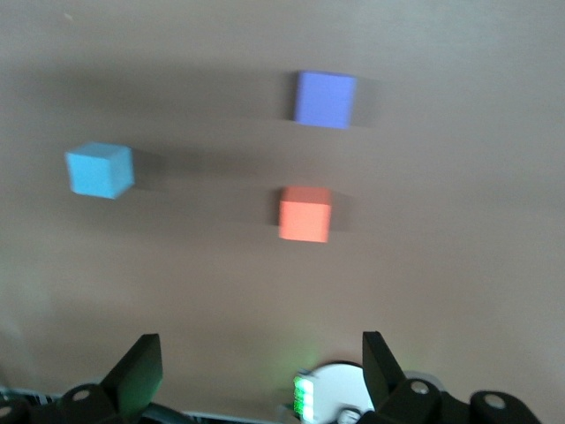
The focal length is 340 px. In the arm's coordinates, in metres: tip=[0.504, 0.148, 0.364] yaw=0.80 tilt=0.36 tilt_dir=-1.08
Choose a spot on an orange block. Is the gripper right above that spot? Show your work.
Orange block: at (305, 205)
Where the gripper would land: (303, 142)
Gap right in the image ≈ 0.007 m
Gap up in the image ≈ -0.070 m
Image right, in the arm's axes = (cos(yaw), sin(yaw)) = (cos(0.80), sin(0.80)) = (0.697, 0.717)
Image up, in the arm's axes = (-sin(yaw), cos(yaw)) = (-0.717, 0.697)
Move = gap right × image right + gap up × image up = 0.007 × (0.697, 0.717) + (-0.070) × (-0.717, 0.697) = (0.055, -0.044) m
New position = tip + move = (0.504, 0.148) + (0.055, -0.044) = (0.559, 0.104) m
Distance to move = √(0.055² + (-0.044)²) = 0.070 m
Lined up (within 0.02 m)? 0.070 ≥ 0.02, so no
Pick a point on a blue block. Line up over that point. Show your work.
Blue block: at (101, 167)
Where the gripper would land: (303, 142)
Gap right in the image ≈ -0.277 m
Gap up in the image ≈ -0.024 m
Image right, in the arm's axes = (cos(yaw), sin(yaw)) = (cos(0.80), sin(0.80)) = (0.697, 0.717)
Image up, in the arm's axes = (-sin(yaw), cos(yaw)) = (-0.717, 0.697)
Move = gap right × image right + gap up × image up = -0.277 × (0.697, 0.717) + (-0.024) × (-0.717, 0.697) = (-0.176, -0.215) m
New position = tip + move = (0.504, 0.148) + (-0.176, -0.215) = (0.328, -0.067) m
Distance to move = √((-0.176)² + (-0.215)²) = 0.278 m
Lined up to begin with (within 0.02 m)? 0.278 ≥ 0.02, so no
